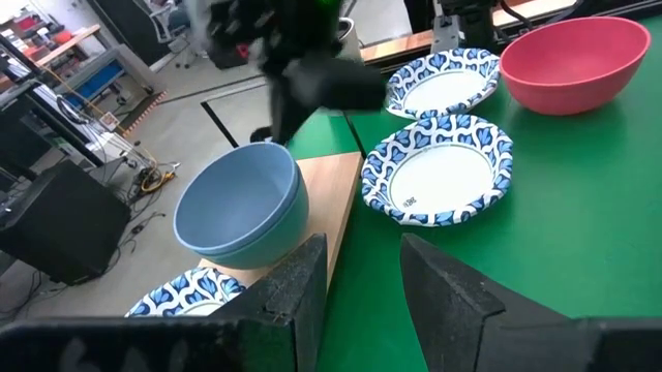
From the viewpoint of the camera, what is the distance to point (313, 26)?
0.243 m

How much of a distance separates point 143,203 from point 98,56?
7.446 ft

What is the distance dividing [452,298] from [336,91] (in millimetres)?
165

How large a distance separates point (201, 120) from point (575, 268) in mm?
3424

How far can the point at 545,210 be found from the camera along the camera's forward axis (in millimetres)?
349

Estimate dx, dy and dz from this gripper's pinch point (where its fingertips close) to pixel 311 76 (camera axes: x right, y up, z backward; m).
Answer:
(-0.024, 0.088, -0.097)

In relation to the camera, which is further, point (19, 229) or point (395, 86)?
point (19, 229)

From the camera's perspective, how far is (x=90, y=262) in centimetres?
204.0

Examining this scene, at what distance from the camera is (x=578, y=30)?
0.434 metres

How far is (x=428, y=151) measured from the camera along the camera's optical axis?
0.467m

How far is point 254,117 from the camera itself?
2860mm

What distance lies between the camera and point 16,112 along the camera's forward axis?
2.655 meters

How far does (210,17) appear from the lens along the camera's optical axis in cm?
20.7

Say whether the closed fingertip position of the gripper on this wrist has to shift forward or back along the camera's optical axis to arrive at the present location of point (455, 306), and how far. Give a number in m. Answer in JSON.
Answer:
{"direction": "back", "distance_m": 0.042}

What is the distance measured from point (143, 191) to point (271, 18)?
2.869 meters

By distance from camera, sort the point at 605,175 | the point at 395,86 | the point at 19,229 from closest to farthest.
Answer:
the point at 605,175 < the point at 395,86 < the point at 19,229

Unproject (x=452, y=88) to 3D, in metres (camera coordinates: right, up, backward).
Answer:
(0.195, 0.166, -0.550)

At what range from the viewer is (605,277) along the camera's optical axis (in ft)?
0.939

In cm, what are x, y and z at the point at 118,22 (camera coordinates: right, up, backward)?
(-278.8, 216.3, -428.9)

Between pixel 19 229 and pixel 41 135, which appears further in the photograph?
pixel 41 135

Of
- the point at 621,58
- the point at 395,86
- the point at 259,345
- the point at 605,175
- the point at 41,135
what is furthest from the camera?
the point at 41,135

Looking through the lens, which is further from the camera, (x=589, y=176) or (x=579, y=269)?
(x=589, y=176)

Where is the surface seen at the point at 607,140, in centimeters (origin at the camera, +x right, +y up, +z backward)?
(31.0, 5.6, -37.5)

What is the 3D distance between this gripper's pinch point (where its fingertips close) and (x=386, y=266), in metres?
0.285

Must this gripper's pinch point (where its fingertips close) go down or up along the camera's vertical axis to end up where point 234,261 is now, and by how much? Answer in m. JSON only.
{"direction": "down", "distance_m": 0.054}

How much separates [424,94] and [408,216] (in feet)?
0.946

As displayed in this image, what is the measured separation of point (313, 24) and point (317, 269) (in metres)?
0.214
